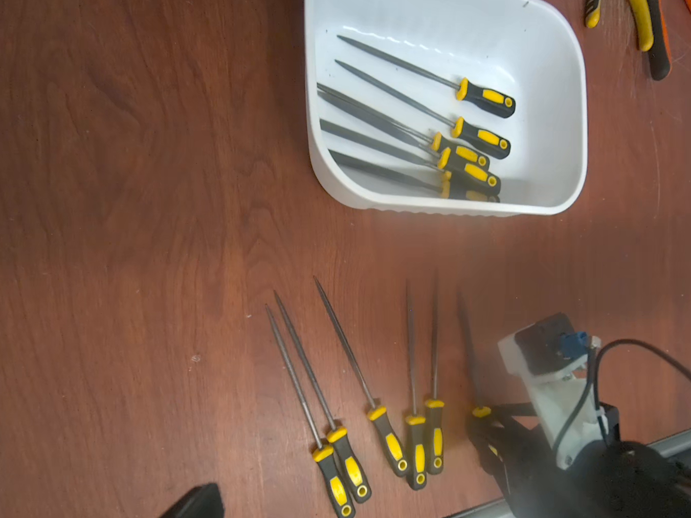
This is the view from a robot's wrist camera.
<question>How much more forward travel do the fingers need to be level with the white storage box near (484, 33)?</question>
<answer>Roughly 31.9 cm.</answer>
<question>Tell me the sideways distance I'd have to cover to line up with the white storage box.</question>
<answer>Right by 9.2 cm.</answer>
<question>In the wrist camera image, does the gripper need to move up or down to point straight at the white storage box?</question>
<answer>Up.</answer>
